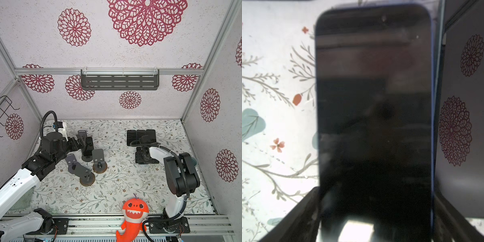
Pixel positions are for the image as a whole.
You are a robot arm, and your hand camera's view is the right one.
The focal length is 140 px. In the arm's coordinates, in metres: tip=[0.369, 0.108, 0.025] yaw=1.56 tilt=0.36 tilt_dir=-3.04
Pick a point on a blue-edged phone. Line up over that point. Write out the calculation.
Blue-edged phone: pixel (374, 94)
Where the gripper would land: (374, 195)
Offset right in the picture ≈ -0.001 m
Offset up in the picture ≈ 0.066 m
Picture right, in the arm's axes = (cos(yaw), sin(yaw)) = (cos(1.56), sin(1.56)) = (0.011, 1.000)
Picture up, in the arm's axes = (-sin(yaw), cos(yaw)) = (-1.000, 0.011)
Move = offset right × picture right + offset up × picture up = -0.001 × (0.011, 1.000) + 0.066 × (-1.000, 0.011) = (-0.066, 0.000) m
Target = tip + move = (0.369, 0.108) + (-0.066, 0.000) = (0.303, 0.108) m
Distance to move = √((-0.066)² + 0.000²) = 0.066 m
Already lined up (within 0.02 m)? 0.066 ≥ 0.02, so no
